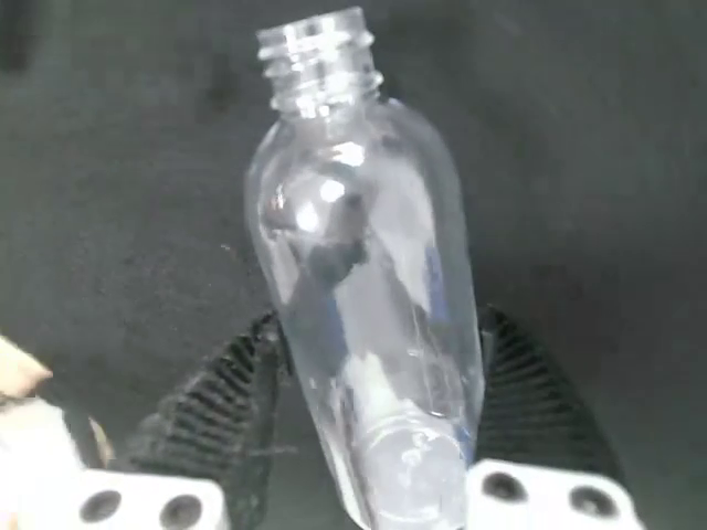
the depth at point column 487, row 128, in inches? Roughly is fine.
approx. 4 in

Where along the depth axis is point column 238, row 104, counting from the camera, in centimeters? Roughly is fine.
approx. 12 cm

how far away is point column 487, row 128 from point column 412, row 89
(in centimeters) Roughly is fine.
approx. 2 cm

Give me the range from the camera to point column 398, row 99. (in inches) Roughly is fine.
approx. 4 in

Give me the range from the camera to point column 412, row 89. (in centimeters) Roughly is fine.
approx. 11 cm

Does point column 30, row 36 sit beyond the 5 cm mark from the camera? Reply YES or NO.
YES

